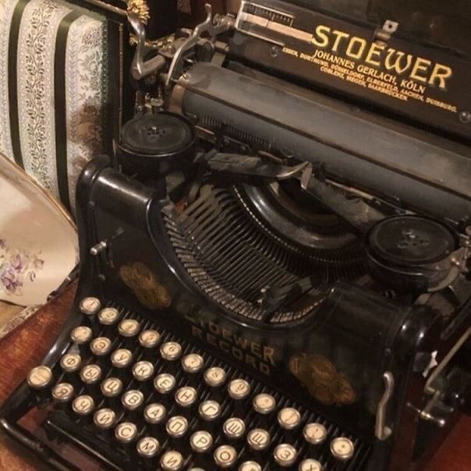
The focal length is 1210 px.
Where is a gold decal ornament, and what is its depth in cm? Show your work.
Pixel: (322, 379)
Opposite edges: (292, 356), (353, 401)
Apparent size = sqrt((353 - 292)**2 + (401 - 356)**2) = 76 px
Real size ~ 5.0 cm
Depth = focal length * real size / apparent size = 1210 * 5.0 / 76 = 79.6 cm
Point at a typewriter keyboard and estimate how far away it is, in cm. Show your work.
Pixel: (177, 405)
Opposite edges: (34, 368), (362, 459)
Apparent size = sqrt((362 - 34)**2 + (459 - 368)**2) = 340 px
Real size ~ 23.9 cm
Depth = focal length * real size / apparent size = 1210 * 23.9 / 340 = 85.1 cm
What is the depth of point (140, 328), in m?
0.885
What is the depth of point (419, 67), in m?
0.866
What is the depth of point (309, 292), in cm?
85.1
